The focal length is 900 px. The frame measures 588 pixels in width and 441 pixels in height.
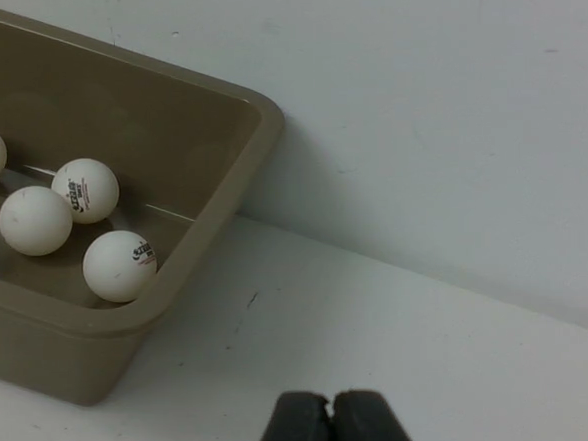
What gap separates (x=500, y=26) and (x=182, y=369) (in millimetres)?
251

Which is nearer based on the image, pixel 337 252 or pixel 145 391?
pixel 145 391

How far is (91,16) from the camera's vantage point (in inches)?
21.94

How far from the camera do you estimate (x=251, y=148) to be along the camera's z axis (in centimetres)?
50.2

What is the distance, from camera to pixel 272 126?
522 millimetres

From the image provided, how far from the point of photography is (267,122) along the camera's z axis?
1.721 ft

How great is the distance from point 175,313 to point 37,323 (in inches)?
5.77

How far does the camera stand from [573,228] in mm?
545

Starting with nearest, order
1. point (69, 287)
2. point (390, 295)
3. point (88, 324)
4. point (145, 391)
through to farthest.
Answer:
point (88, 324) → point (145, 391) → point (69, 287) → point (390, 295)

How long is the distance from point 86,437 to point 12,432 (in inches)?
1.36

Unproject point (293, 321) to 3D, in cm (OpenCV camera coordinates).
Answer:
(0.0, 5.9, 53.0)

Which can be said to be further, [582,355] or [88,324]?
[582,355]

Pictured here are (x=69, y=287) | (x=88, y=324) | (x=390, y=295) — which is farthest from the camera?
(x=390, y=295)

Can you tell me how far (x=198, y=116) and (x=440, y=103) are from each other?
145mm

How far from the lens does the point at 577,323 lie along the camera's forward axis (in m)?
0.583

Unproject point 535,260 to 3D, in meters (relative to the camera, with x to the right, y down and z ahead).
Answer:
(0.151, 0.025, 0.566)

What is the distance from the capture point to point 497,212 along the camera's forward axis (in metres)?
0.554

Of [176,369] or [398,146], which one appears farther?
[398,146]

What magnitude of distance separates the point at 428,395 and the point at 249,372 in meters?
0.101

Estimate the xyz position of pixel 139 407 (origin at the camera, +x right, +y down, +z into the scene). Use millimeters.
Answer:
(-78, 95, 460)

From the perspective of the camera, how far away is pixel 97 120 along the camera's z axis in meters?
0.572

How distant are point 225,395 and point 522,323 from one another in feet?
0.657

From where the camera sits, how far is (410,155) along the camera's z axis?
54.8cm
